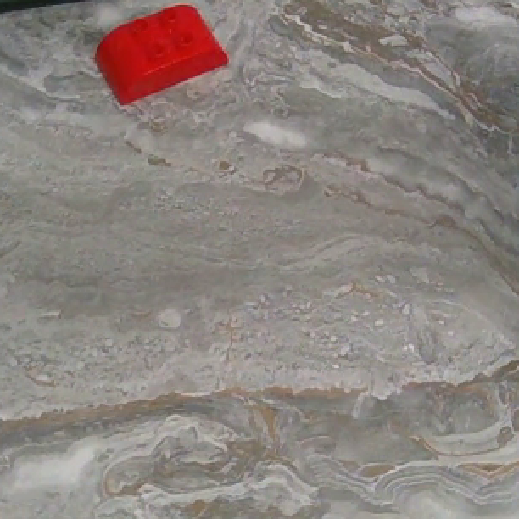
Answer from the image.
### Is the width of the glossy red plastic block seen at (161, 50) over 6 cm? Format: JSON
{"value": false}

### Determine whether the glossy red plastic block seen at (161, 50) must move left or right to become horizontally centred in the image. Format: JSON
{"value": "right"}

